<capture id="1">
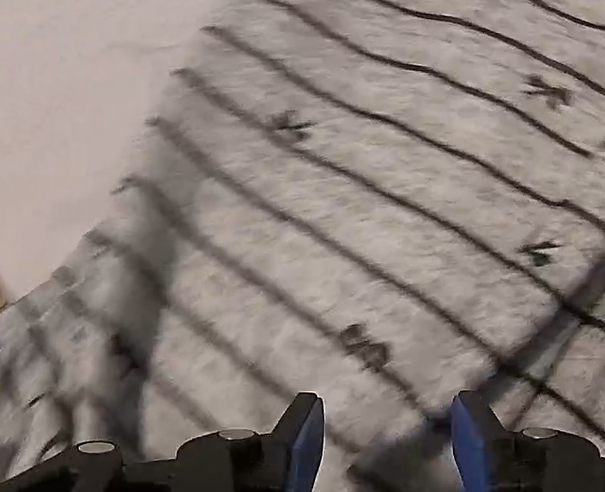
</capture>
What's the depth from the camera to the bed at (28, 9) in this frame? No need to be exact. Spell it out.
Four hundred seventy-two millimetres
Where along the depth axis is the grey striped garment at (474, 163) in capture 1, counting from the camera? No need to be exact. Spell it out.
Two hundred eighteen millimetres
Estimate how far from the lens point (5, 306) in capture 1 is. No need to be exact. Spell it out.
Two hundred ninety-four millimetres
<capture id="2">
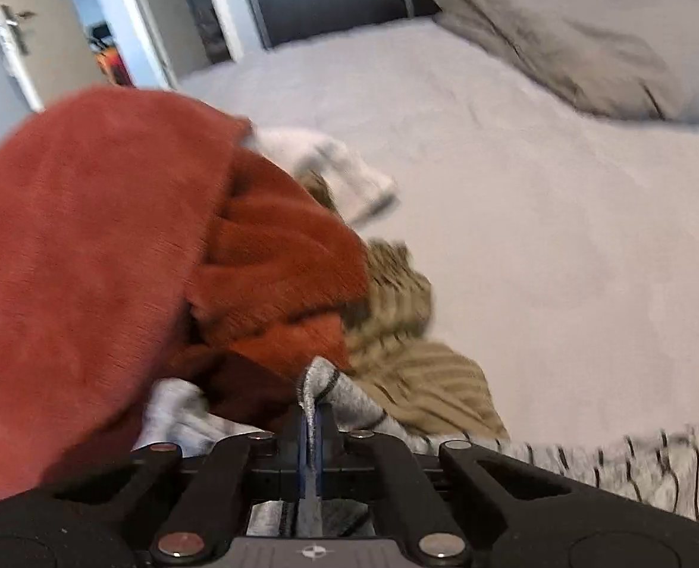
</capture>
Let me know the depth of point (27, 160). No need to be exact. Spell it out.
Two hundred sixty-one millimetres
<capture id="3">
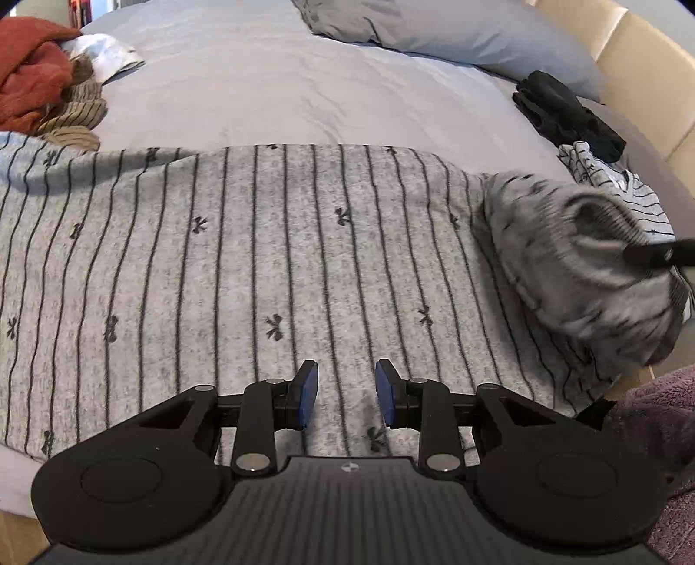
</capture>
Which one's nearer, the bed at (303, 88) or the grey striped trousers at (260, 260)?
The grey striped trousers
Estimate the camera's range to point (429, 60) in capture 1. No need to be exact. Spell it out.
Two hundred forty-two millimetres
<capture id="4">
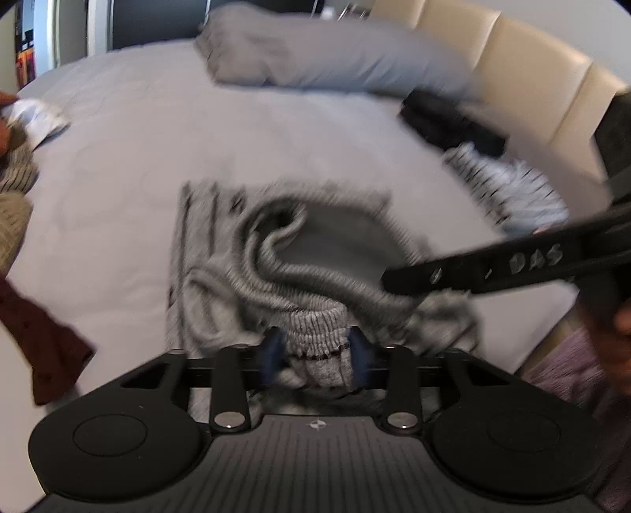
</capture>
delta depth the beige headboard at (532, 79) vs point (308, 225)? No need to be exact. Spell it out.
Five hundred fifty-seven millimetres
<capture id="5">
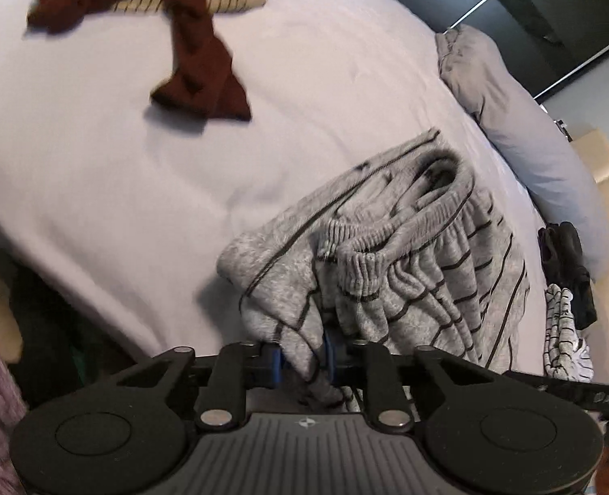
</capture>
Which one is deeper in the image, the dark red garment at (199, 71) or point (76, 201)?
The dark red garment at (199, 71)
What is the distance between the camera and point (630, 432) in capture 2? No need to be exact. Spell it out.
Two hundred fifty-two millimetres
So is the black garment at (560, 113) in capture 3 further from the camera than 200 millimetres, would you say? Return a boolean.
True
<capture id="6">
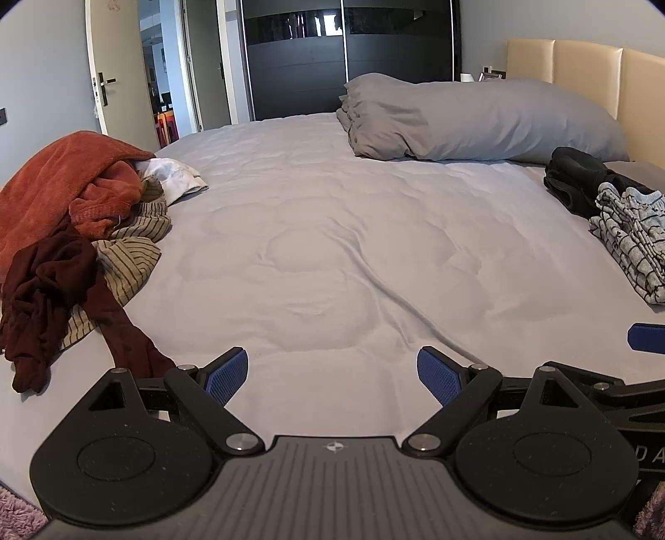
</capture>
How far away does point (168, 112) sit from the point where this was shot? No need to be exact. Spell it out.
Three thousand one hundred fifty-nine millimetres
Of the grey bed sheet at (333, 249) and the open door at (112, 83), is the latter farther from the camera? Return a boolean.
True
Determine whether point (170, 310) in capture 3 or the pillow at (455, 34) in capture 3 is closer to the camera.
Point (170, 310) in capture 3
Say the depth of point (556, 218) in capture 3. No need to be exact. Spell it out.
One hundred seventy-five millimetres
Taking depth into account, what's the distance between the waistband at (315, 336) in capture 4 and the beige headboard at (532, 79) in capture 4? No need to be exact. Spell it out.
One thousand two hundred eighty-four millimetres
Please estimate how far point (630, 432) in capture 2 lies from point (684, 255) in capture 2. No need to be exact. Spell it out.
Two hundred twenty-eight millimetres
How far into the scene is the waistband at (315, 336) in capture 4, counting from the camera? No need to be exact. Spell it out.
One hundred forty-one millimetres
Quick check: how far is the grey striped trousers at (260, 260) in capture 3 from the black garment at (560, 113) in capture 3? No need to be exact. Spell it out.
Six hundred thirty-eight millimetres
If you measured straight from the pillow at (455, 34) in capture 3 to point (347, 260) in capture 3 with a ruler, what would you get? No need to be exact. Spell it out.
Seven hundred fourteen millimetres
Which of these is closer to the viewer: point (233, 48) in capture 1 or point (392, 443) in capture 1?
Point (392, 443) in capture 1
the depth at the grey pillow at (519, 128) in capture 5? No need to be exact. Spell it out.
Six hundred twenty-five millimetres
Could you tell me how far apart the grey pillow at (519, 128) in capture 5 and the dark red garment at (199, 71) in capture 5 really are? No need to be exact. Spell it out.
Eight hundred seventeen millimetres
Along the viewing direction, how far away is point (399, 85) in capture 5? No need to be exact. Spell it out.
Four hundred thirty-seven millimetres
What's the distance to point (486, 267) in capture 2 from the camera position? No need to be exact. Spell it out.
Three hundred ninety-four millimetres
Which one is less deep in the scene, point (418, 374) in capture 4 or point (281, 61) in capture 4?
Point (418, 374) in capture 4
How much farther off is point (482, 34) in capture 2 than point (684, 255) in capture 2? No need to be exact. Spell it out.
Five hundred seventy-six millimetres
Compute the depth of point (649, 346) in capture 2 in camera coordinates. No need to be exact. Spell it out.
Two hundred ninety-eight millimetres
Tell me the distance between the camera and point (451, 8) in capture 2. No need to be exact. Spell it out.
One thousand one hundred five millimetres
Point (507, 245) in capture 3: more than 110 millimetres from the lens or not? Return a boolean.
True
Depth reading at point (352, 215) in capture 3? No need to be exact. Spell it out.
Two hundred sixty-six millimetres
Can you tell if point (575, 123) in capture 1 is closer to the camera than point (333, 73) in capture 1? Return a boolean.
True
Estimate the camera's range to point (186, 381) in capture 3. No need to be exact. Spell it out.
One hundred eighty millimetres
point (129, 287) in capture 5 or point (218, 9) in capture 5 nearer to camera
Point (129, 287) in capture 5
